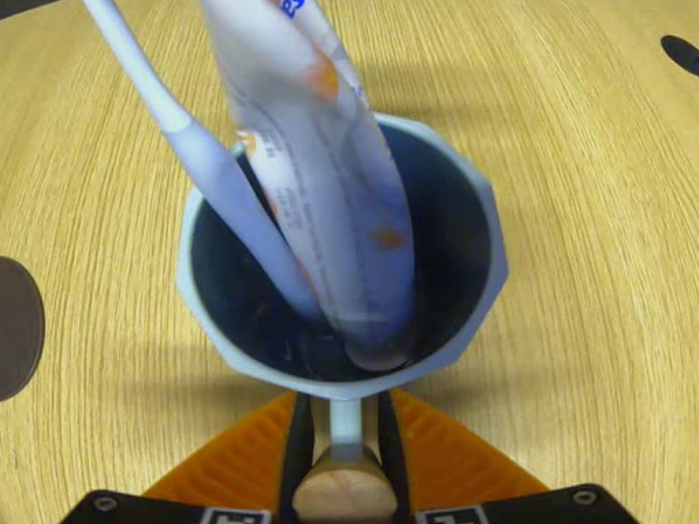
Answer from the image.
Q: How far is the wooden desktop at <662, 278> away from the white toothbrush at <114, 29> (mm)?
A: 271 millimetres
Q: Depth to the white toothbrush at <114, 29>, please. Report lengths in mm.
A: 69 millimetres
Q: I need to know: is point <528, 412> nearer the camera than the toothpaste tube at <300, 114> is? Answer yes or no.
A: no
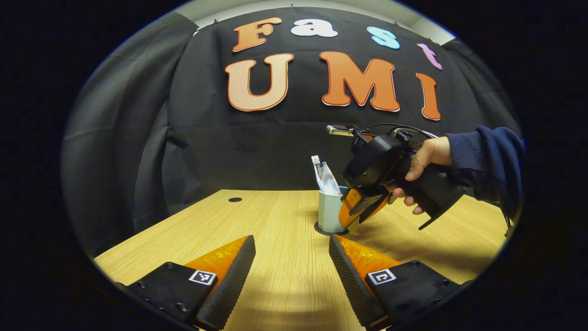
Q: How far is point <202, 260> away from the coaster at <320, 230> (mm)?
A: 315 millimetres
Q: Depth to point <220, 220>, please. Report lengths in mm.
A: 391 millimetres
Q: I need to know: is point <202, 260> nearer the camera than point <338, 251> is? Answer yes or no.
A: yes
